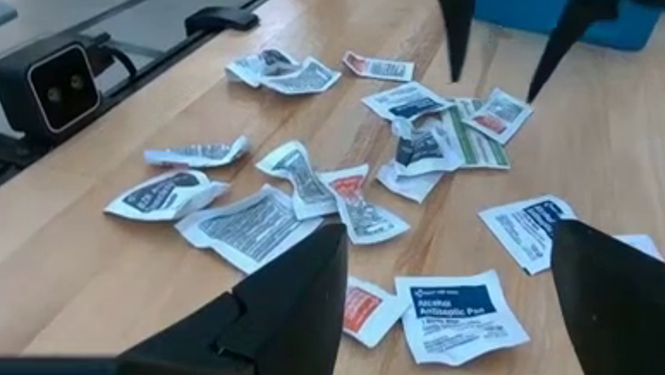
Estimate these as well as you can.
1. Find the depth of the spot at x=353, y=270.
271 mm
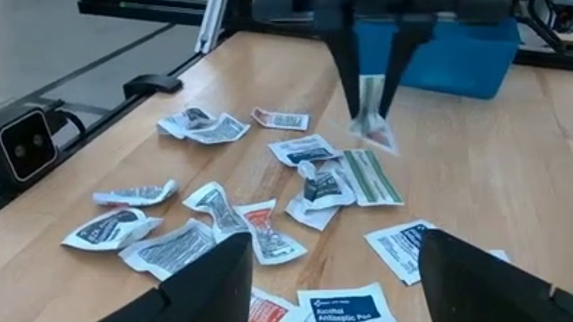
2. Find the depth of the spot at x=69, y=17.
3404 mm
